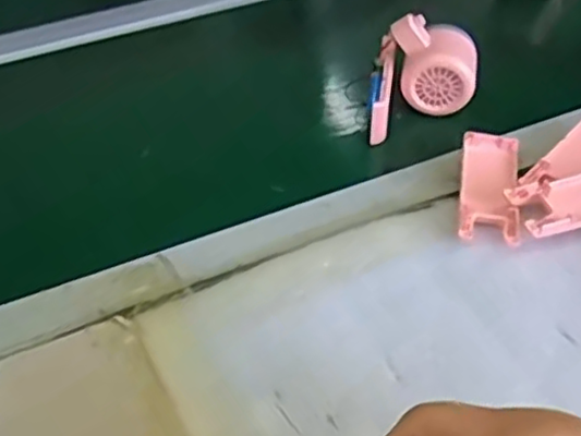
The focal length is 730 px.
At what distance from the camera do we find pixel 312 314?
0.451m

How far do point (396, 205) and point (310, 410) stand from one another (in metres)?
0.175

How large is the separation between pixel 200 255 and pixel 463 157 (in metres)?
0.207

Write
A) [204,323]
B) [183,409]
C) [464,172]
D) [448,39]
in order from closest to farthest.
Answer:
1. [183,409]
2. [204,323]
3. [464,172]
4. [448,39]

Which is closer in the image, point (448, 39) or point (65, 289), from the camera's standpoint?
point (65, 289)

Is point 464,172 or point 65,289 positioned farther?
point 464,172

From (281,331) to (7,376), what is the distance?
0.535 feet

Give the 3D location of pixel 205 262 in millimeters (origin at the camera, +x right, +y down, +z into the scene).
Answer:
(-58, 30, 493)

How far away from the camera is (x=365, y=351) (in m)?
0.433

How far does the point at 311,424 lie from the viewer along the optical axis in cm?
40.4

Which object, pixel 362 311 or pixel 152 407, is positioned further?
pixel 362 311

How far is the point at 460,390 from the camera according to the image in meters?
0.417

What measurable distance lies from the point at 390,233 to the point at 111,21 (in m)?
0.427

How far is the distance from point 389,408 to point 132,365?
5.96 inches

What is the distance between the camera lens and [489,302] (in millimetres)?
459

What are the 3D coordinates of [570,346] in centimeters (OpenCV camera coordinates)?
(16.6, 7.6, 43.6)

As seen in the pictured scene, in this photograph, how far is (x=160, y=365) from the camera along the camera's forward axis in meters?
0.429

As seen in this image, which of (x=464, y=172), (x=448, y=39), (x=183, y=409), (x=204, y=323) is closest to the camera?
(x=183, y=409)

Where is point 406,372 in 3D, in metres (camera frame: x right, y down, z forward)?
(0.067, 0.089, 0.424)

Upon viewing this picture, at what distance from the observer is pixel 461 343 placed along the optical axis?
0.440m

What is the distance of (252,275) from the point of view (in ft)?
1.571

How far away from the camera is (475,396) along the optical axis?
416 millimetres

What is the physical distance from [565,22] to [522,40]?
1.95 inches
